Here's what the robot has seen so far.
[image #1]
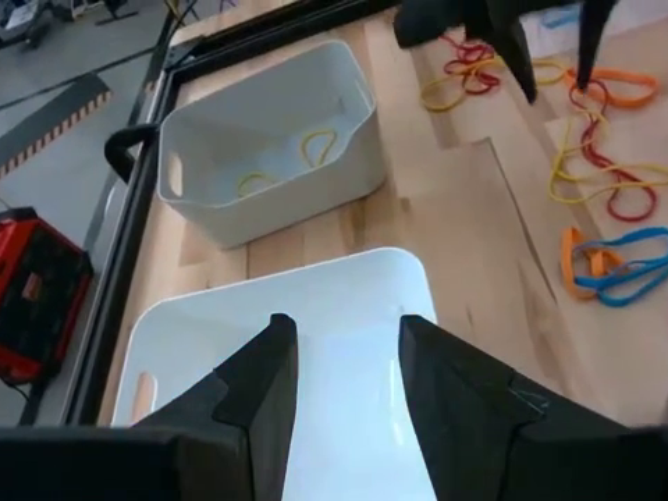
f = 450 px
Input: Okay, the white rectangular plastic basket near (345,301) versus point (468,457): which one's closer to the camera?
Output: point (468,457)
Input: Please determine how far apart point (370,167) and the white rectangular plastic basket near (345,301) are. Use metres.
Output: 0.134 m
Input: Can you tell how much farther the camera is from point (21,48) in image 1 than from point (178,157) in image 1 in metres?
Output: 3.342 m
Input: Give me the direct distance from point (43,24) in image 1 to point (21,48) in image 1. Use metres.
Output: 0.285 m
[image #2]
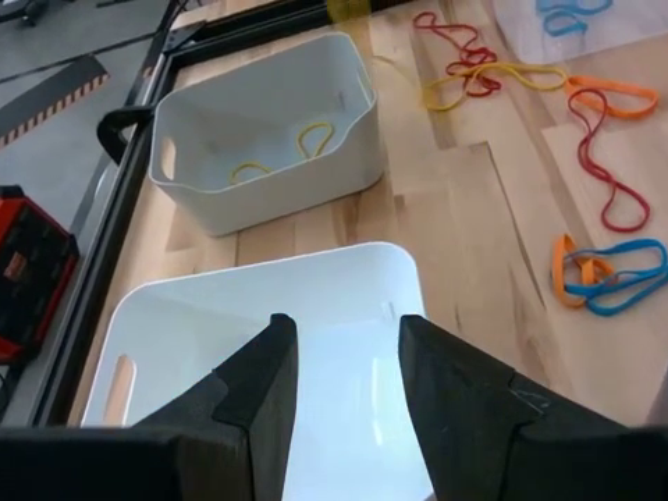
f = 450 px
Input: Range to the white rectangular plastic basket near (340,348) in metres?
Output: 0.316 m
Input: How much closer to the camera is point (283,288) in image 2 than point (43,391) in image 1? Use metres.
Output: 1.216 m
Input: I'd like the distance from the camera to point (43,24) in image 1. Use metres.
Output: 3.797 m
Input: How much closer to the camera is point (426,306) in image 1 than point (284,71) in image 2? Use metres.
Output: 0.192 m
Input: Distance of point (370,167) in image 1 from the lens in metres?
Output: 0.385 m
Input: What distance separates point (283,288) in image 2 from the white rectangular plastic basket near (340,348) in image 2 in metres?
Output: 0.062 m
